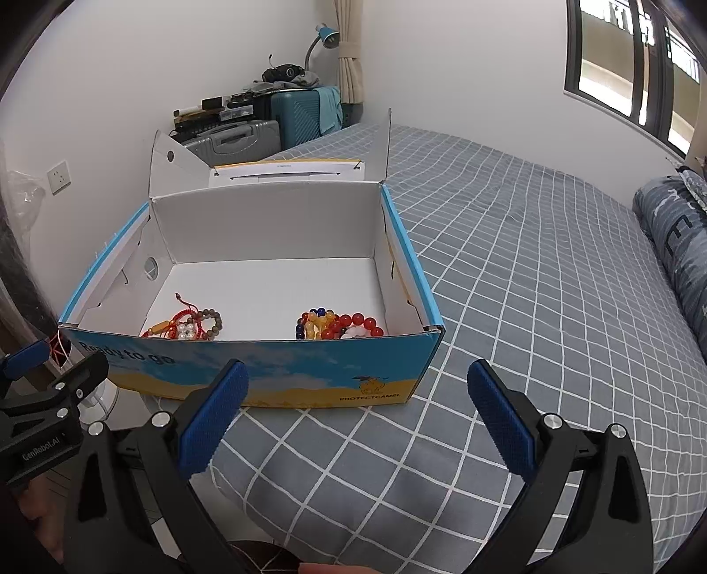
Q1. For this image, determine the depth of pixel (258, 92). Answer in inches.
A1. 33.3

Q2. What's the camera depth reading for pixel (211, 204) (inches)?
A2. 12.4

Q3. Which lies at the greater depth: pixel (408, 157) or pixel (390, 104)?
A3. pixel (390, 104)

